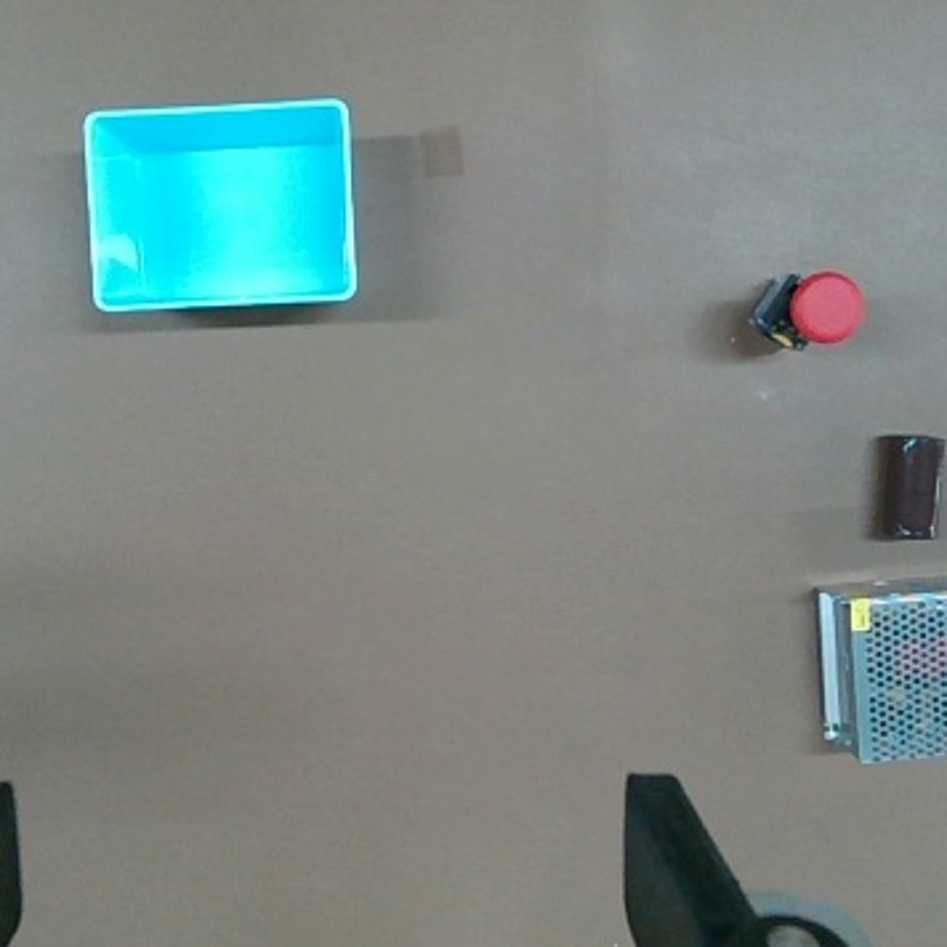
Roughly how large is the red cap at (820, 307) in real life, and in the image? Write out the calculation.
Physical size ≈ 3.8 cm
Edge pixels: (791, 307), (863, 307)
Size in the image = 863 − 791 = 72 px
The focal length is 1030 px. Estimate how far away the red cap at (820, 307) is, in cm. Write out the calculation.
Distance from the camera = focal length × physical size / size in the image = 1030 × 3.8 / 72 = 54.4 cm
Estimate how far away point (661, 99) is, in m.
0.619
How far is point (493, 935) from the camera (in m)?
0.650
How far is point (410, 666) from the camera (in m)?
0.641
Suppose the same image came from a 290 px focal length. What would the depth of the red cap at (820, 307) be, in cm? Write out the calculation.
Distance from the camera = focal length × physical size / size in the image = 290 × 3.8 / 72 = 15.3 cm
